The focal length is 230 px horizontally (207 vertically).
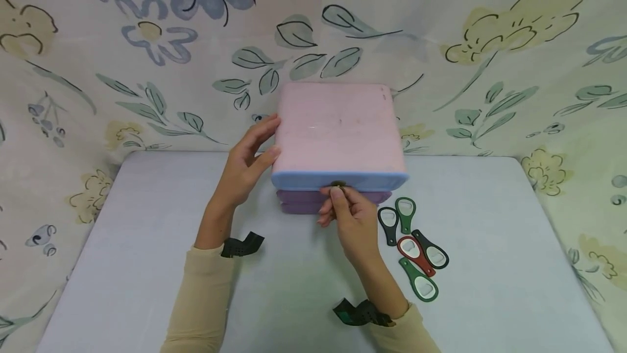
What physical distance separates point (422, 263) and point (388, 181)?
0.827ft

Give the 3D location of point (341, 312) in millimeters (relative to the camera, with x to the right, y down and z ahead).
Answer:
(41, 223, 339)

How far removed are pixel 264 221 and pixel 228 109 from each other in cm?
26.5

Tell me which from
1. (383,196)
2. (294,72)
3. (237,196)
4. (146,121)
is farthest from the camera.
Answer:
(146,121)

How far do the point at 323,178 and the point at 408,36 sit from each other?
247 millimetres

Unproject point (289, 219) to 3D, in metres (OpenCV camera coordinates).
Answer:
(-0.056, 0.104, 0.507)

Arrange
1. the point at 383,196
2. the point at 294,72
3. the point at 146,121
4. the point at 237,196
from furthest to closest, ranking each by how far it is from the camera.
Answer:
the point at 146,121 → the point at 383,196 → the point at 294,72 → the point at 237,196

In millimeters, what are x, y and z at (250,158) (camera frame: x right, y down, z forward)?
(-98, -30, 353)

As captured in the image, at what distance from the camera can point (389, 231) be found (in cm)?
49.5

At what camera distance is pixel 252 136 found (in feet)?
1.117

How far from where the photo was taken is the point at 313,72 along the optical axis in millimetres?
374

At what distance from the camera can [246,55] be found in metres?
0.325

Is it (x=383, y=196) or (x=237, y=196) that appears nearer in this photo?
(x=237, y=196)

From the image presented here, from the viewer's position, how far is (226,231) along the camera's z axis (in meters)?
0.357

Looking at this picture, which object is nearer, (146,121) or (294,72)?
(294,72)

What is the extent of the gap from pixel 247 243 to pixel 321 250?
0.566 feet

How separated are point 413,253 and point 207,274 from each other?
388 mm

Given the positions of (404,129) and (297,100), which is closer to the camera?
(297,100)

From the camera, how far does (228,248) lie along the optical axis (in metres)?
0.361

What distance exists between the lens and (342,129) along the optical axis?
1.137ft

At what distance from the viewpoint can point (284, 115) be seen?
36.5 cm

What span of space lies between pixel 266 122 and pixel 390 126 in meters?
0.189

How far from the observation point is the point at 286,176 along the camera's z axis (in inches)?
12.97
